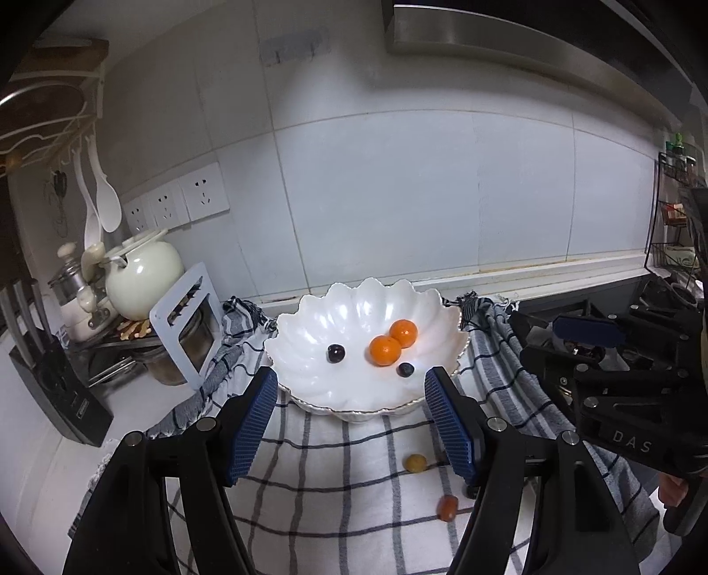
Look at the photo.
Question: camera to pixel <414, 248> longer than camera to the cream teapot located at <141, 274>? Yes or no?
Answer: yes

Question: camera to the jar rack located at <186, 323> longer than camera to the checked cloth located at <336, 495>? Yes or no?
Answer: yes

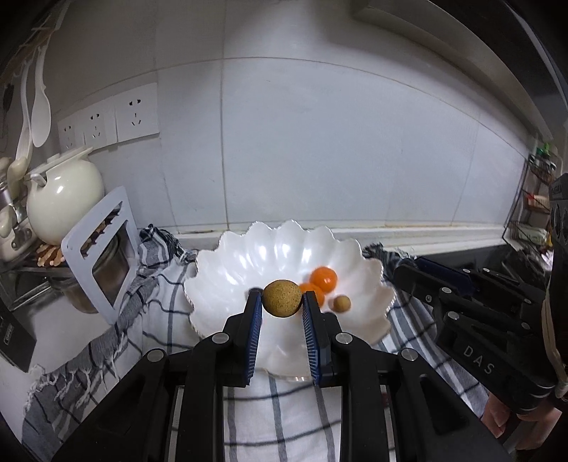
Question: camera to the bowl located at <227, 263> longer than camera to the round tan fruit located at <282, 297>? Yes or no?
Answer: yes

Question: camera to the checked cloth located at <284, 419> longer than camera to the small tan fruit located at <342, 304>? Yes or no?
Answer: no

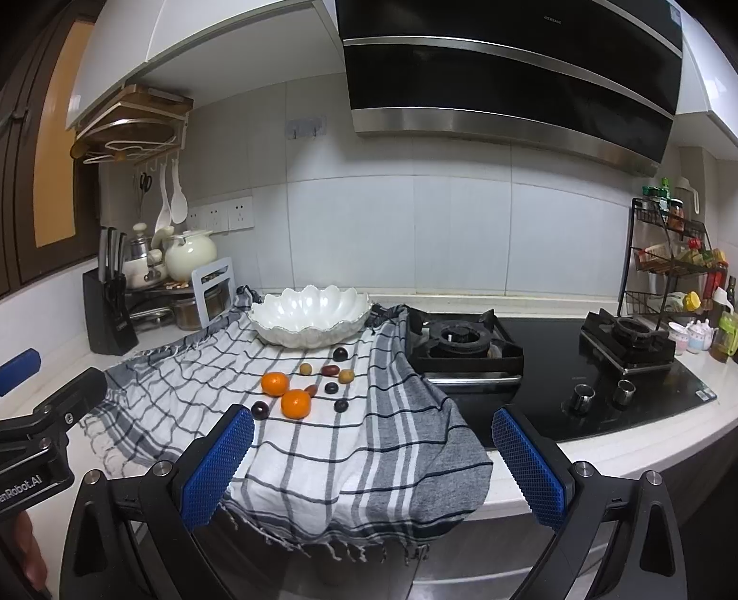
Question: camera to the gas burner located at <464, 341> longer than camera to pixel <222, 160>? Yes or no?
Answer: no

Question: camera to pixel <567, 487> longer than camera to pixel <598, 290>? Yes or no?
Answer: no

